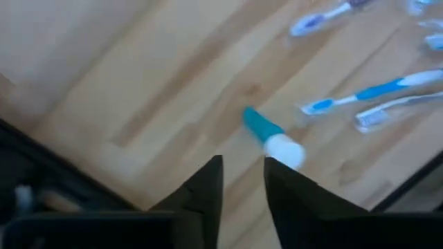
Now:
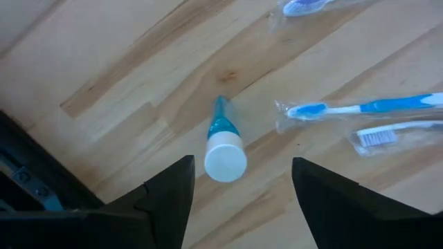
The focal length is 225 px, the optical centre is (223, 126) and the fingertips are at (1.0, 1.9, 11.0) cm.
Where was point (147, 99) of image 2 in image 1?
[187, 120]
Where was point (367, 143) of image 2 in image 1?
[366, 122]
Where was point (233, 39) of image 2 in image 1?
[254, 59]
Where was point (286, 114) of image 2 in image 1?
[303, 111]
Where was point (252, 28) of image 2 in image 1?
[268, 49]
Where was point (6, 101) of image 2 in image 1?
[59, 144]
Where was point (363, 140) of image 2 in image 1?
[362, 121]
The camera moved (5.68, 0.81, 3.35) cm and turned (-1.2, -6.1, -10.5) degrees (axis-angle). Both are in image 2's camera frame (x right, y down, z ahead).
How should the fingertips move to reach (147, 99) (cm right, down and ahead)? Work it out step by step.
In image 1: (187, 120)
Lens distortion: small
Corrected for the turn = (187, 120) rotated by (1.2, 6.1, 10.5) degrees = (213, 111)
Disparity in x = 213 - 147 = 66 px
Pixels from centre = 213 - 223 = -10 px
Depth = (focal length × move right - pixels from centre × move ahead) / disparity = (225 × 5.68 - (-10) × 3.35) / 66 = (1278 - (-33.5)) / 66 = 1311.5 / 66 = 19.9 cm
Right of the camera = (x - centre x) × depth / focal length = (147 - 223) × 19.9 / 225 = -6.7 cm
Down from the camera = (y - centre y) × depth / focal length = (99 - 126) × 19.9 / 225 = -2.4 cm
From the fingertips = (right, down, depth) - fingertips = (-6.7, -2.4, 19.9) - (1.0, 1.9, 11.0) = (-7.7, -4.3, 8.9) cm
Would the fingertips close on that exact spot? no
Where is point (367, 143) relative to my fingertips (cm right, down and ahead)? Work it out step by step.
In image 1: (366, 122)
Lens distortion: small
Corrected for the turn = (366, 122) rotated by (1.2, 6.1, 10.5) degrees = (401, 147)
Disparity in x = 401 - 367 = 34 px
Pixels from centre = 401 - 223 = 178 px
Depth = (focal length × move right - pixels from centre × move ahead) / disparity = (225 × 5.68 - 178 × 3.35) / 34 = (1278 - 596.3) / 34 = 681.7 / 34 = 20.1 cm
Right of the camera = (x - centre x) × depth / focal length = (367 - 223) × 20.1 / 225 = 12.9 cm
Down from the camera = (y - centre y) × depth / focal length = (143 - 126) × 20.1 / 225 = 1.5 cm
From the fingertips = (right, down, depth) - fingertips = (12.9, 1.5, 20.1) - (1.0, 1.9, 11.0) = (11.9, -0.4, 9.1) cm
Would the fingertips close on that exact spot? no
